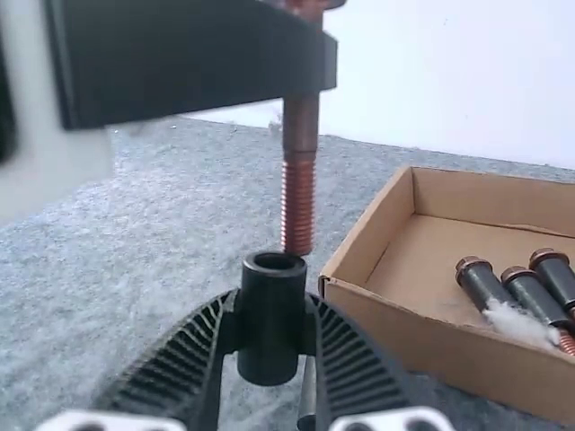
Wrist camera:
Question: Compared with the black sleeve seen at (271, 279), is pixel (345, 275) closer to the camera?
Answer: nope

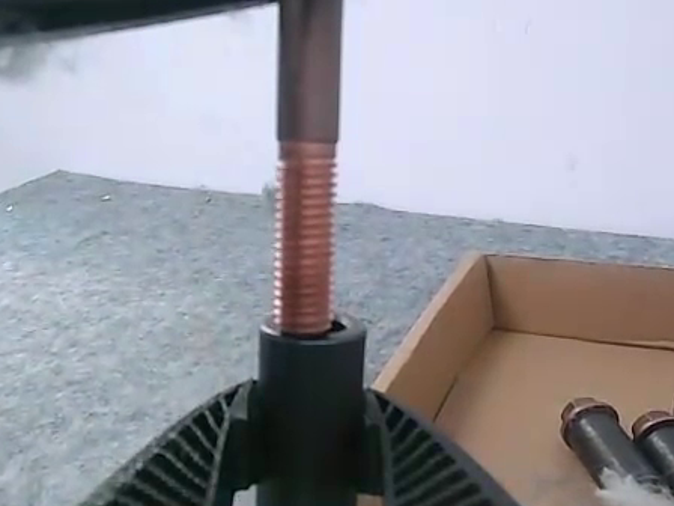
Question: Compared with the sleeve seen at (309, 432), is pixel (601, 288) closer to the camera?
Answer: nope

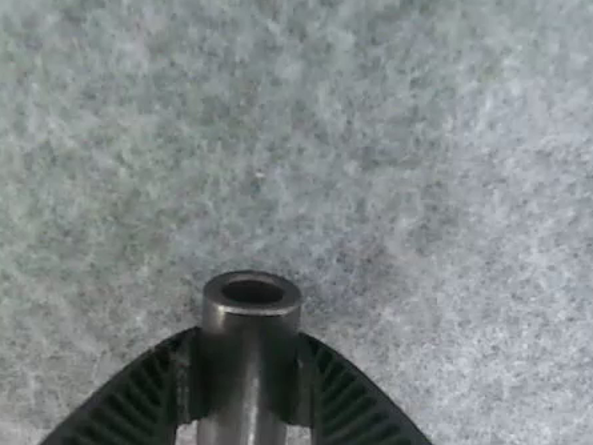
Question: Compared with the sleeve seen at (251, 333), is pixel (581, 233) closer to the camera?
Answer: nope

